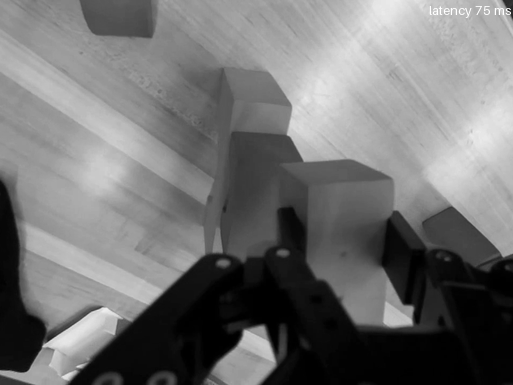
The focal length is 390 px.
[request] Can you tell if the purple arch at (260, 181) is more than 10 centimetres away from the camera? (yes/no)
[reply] Yes.
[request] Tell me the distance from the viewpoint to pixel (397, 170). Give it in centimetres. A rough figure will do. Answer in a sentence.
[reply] It's roughly 37 centimetres from the lens.
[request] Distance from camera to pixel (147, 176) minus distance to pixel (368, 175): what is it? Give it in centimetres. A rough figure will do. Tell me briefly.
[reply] About 18 centimetres further away.
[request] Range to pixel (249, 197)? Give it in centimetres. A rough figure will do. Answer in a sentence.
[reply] That's 22 centimetres.
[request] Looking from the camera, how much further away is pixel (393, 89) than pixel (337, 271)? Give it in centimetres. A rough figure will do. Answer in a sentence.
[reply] My estimate is 17 centimetres.
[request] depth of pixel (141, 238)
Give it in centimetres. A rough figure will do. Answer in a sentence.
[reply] That's 37 centimetres.
